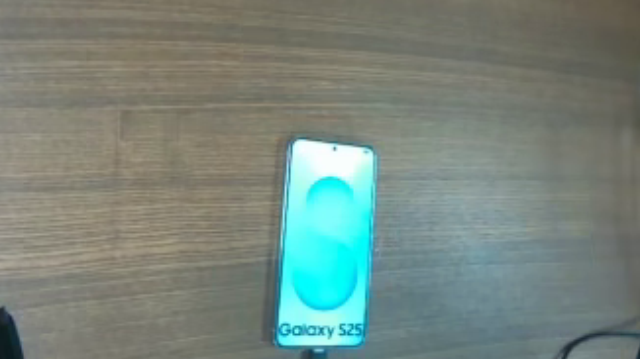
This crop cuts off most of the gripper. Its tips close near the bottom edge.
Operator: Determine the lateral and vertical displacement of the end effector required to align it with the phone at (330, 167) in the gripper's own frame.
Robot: Left by 0.6 cm / down by 16.3 cm.
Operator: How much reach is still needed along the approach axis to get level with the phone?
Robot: 32.9 cm.
